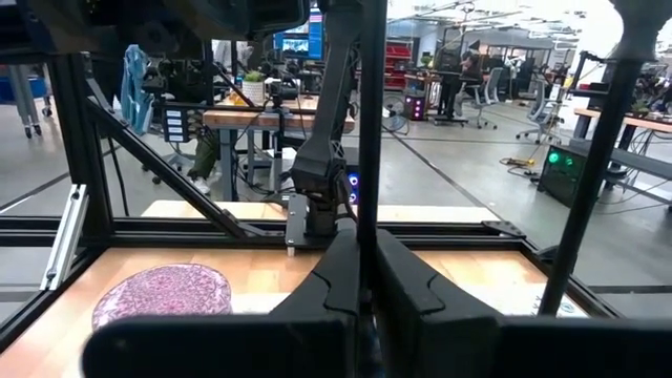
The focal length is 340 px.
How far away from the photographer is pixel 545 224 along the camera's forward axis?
2.681 m

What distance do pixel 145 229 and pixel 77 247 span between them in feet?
0.327

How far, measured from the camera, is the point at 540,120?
5.111m

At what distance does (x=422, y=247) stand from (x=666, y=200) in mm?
3671

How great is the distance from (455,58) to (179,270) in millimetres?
5857

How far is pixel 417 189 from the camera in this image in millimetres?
3200

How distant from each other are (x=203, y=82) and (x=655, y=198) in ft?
12.740

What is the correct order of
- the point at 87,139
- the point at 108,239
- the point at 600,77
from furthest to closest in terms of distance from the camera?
the point at 600,77 → the point at 108,239 → the point at 87,139

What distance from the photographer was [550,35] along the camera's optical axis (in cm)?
493.6

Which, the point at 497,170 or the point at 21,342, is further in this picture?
the point at 497,170

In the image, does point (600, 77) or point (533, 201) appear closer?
point (533, 201)

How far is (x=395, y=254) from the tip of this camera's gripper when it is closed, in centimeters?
2.4

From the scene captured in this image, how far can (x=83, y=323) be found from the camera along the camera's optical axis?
397mm

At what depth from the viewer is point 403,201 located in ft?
9.678

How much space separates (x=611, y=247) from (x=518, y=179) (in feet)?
4.360

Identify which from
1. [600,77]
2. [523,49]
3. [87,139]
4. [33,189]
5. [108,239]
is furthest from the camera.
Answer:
[523,49]

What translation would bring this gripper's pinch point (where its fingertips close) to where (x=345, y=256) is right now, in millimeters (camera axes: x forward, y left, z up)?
(-26, 8, 1)

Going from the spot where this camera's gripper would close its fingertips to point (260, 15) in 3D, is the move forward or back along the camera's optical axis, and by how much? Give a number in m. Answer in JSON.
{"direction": "forward", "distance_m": 0.090}

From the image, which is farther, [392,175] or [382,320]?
[392,175]

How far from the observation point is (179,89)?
1773mm

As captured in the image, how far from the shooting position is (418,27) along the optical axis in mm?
5256

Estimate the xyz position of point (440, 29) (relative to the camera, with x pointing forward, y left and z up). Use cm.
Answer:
(525.4, -163.5, 243.3)

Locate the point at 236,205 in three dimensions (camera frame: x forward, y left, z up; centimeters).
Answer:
(72.7, 20.9, -3.9)

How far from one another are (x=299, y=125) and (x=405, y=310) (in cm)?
175.8

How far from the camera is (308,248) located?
562 mm

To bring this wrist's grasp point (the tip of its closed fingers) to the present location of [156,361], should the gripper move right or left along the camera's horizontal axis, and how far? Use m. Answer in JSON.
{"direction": "left", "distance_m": 0.029}

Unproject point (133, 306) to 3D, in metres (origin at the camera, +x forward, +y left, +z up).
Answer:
(0.159, 0.094, -0.056)
